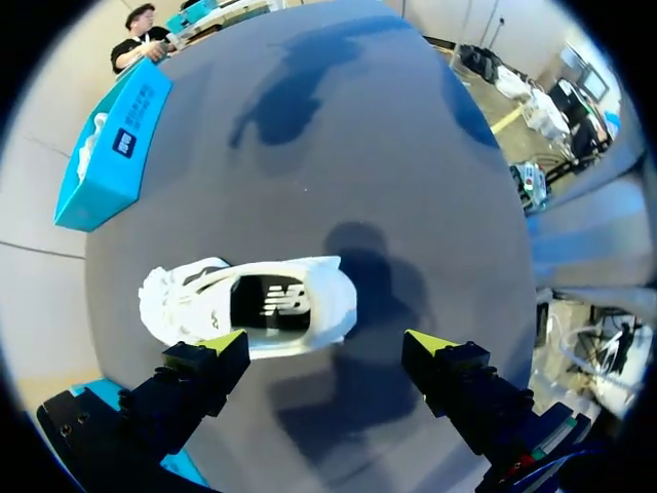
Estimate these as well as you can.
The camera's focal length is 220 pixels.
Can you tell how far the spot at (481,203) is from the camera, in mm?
About 228 millimeters.
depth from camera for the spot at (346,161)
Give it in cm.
About 25.4 centimeters.
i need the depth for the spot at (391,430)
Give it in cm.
About 20.5 centimeters.
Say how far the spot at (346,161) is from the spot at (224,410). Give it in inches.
About 15.3 inches.
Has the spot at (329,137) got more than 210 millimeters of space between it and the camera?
Yes.
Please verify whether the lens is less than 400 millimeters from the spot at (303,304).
Yes.
